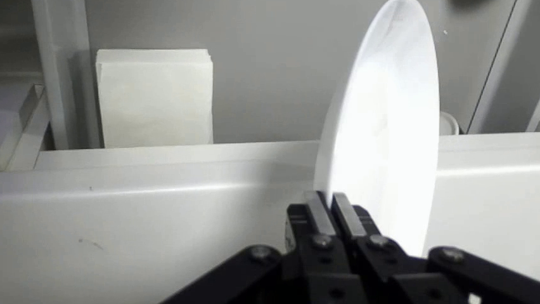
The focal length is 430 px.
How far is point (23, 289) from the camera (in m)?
0.319
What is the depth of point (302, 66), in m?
0.488
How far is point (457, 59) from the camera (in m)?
0.531
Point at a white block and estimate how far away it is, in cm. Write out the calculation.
Location: (154, 82)
Opposite edges: (99, 98), (211, 98)
Size in the image = 211 − 99 = 112 px
Physical size ≈ 10.8 cm
Distance from the camera = focal length × physical size ÷ size in the image = 430 × 10.8 ÷ 112 = 41.5 cm
